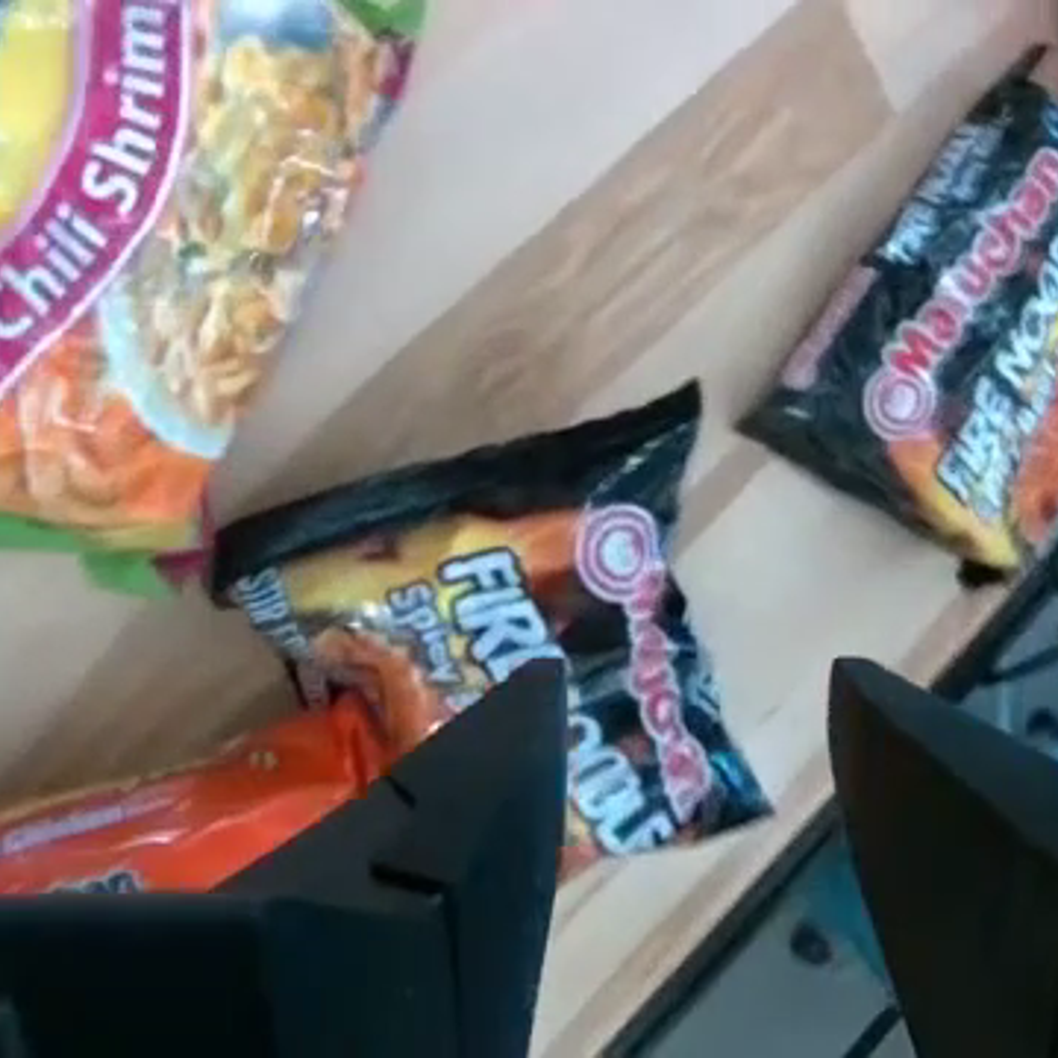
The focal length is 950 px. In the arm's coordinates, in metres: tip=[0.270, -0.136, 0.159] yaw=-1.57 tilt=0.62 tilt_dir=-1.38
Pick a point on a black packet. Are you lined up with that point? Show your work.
Black packet: at (515, 636)
Going straight down, the gripper lands at: (314, 503)
Offset right in the image ≈ 0.035 m
Offset up in the image ≈ -0.031 m
Image right, in the arm's axes = (cos(yaw), sin(yaw)) = (cos(-1.57), sin(-1.57)) = (0.001, -1.000)
Image up, in the arm's axes = (-sin(yaw), cos(yaw)) = (1.000, 0.001)
Move = offset right · image right + offset up · image up = 0.035 · (0.001, -1.000) + (-0.031) · (1.000, 0.001) = (-0.031, -0.035) m
Goal = tip + move = (0.270, -0.136) + (-0.031, -0.035) = (0.239, -0.171) m
Length of the move = √((-0.031)² + (-0.035)²) = 0.047 m
Lined up (within 0.02 m)? 0.047 ≥ 0.02, so no
